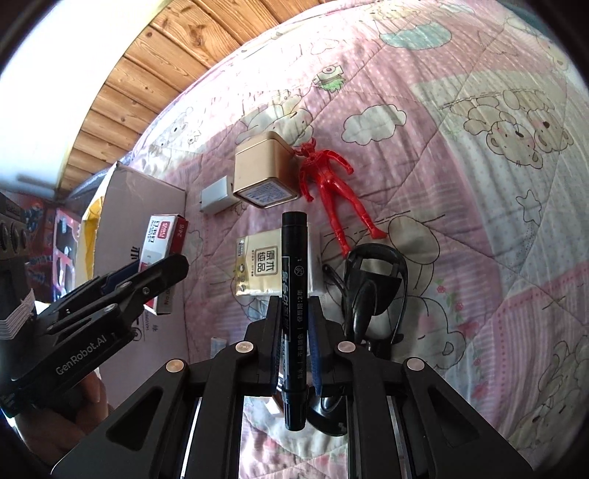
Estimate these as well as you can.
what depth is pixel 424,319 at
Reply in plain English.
Somewhere near 0.133 m.

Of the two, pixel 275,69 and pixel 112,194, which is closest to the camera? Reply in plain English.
I'd say pixel 112,194.

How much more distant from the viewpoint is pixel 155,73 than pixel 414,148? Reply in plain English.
The gap is 0.163 m.

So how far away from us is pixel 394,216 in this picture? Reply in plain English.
I'd estimate 0.159 m.

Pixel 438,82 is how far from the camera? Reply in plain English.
0.151 m from the camera.

